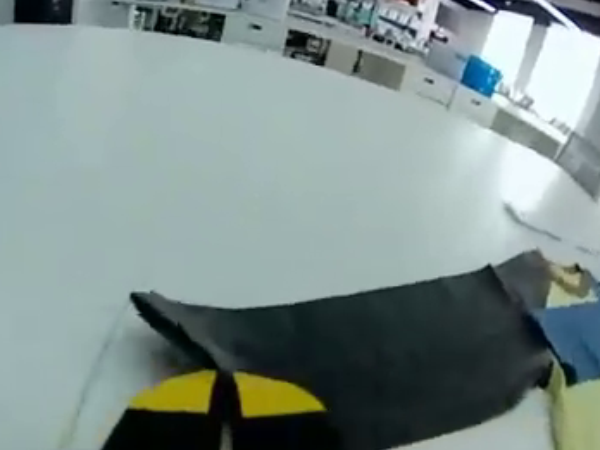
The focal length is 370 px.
<question>For this image, determine the depth of the spot at column 449, row 100.
[A] 4.446 m
[B] 2.277 m
[C] 0.597 m
[D] 1.166 m</question>
<answer>B</answer>
<question>So how far away from us is the spot at column 35, row 180 in this picture?
[A] 1.138 m
[B] 0.677 m
[C] 0.240 m
[D] 0.403 m</question>
<answer>C</answer>
<question>How far back from the lens is the spot at column 371, row 169?
[A] 0.151 m
[B] 0.440 m
[C] 0.258 m</question>
<answer>B</answer>
